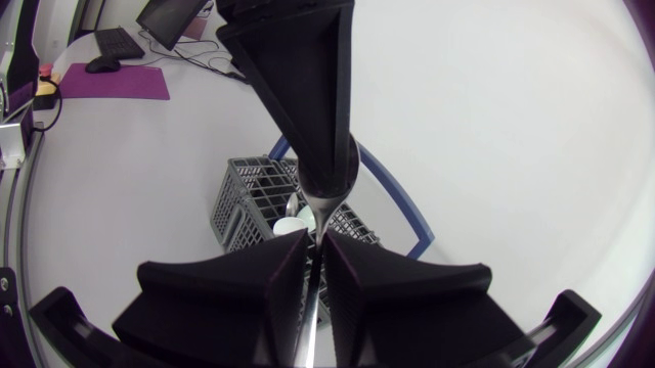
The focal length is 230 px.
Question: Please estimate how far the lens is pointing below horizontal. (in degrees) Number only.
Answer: 28

